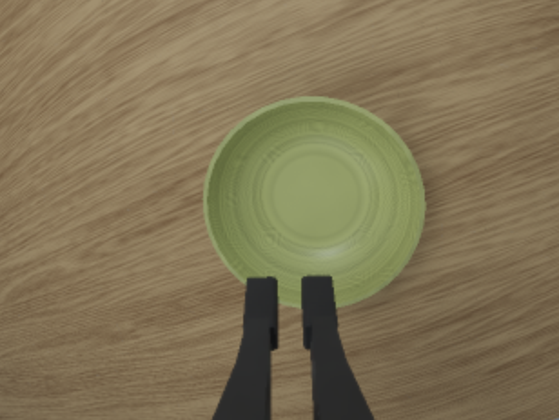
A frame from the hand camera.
Find out if the bowl seen at (314,199) is farther than 10 centimetres from the camera Yes.
Is the surface at (73,337) at a shallower depth than the surface at (403,195)? No.
Depth check: is the surface at (345,11) in front of the surface at (289,342) from the camera's point of view? Yes.
